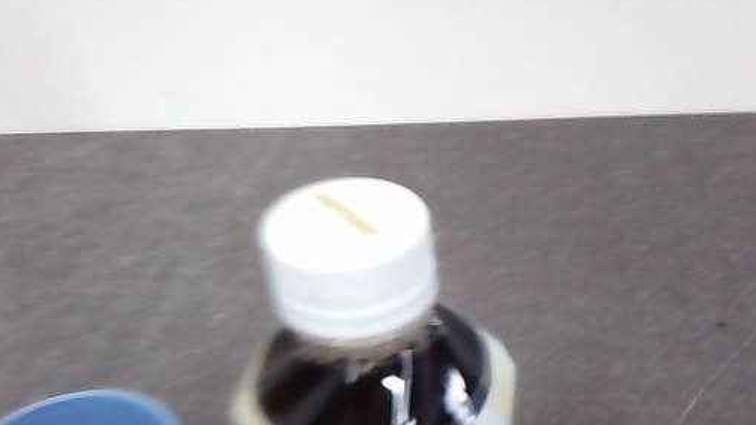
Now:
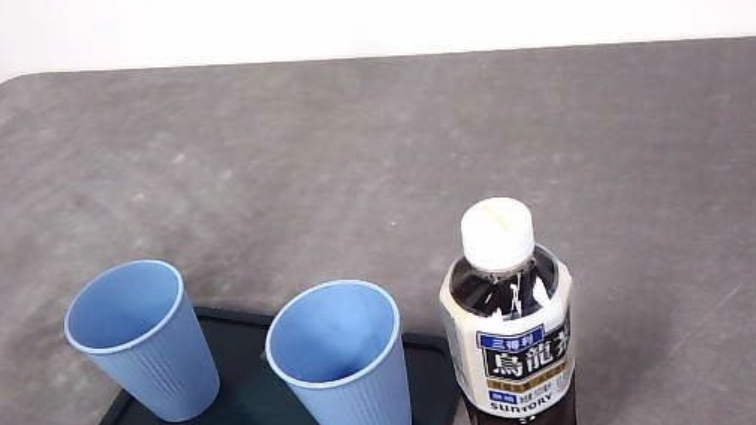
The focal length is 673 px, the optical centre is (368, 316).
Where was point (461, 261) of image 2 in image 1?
[278, 333]
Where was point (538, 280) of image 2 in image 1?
[449, 370]
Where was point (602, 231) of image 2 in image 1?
[503, 324]
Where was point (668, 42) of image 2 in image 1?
[549, 120]
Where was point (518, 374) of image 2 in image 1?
out of view
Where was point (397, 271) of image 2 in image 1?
[220, 384]
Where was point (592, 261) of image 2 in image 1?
hidden
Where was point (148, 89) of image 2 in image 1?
out of view
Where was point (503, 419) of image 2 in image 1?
out of view
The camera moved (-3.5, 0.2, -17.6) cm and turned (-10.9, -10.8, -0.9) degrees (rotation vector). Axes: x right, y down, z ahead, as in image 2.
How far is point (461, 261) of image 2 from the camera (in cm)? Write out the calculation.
Same point in image 1: (278, 333)
Lens distortion: small
With the camera's turn undone = (278, 333) rotated by (10.9, 10.8, 0.9) degrees = (406, 203)
Parallax in y = 203 - 261 = -58 px
Pixels from centre = 203 - 316 = -113 px
Depth = (focal length * move down - pixels from centre * move ahead) / parallax = (673 * 0.2 - (-113) * (-17.6)) / (-58) = (134.6 - 1988.8) / (-58) = -1854.2 / (-58) = 32.0 cm
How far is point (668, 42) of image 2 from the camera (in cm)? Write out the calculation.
Same point in image 1: (549, 120)
Lens distortion: small
With the camera's turn undone = (549, 120) rotated by (10.9, 10.8, 0.9) degrees = (721, -47)
Parallax in y = -47 - 42 = -89 px
Pixels from centre = -47 - 316 = -363 px
Depth = (focal length * move down - pixels from centre * move ahead) / parallax = (673 * 0.2 - (-363) * (-17.6)) / (-89) = (134.6 - 6388.8) / (-89) = -6254.2 / (-89) = 70.3 cm
